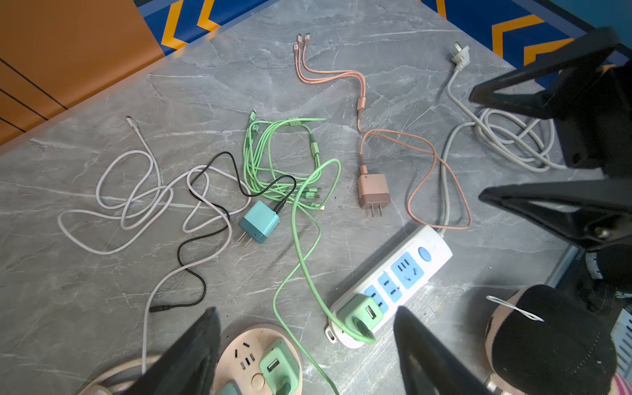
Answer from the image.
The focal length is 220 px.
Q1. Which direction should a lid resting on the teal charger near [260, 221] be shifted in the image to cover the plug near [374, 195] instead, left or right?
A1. right

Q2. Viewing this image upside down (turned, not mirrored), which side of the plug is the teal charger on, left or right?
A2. right

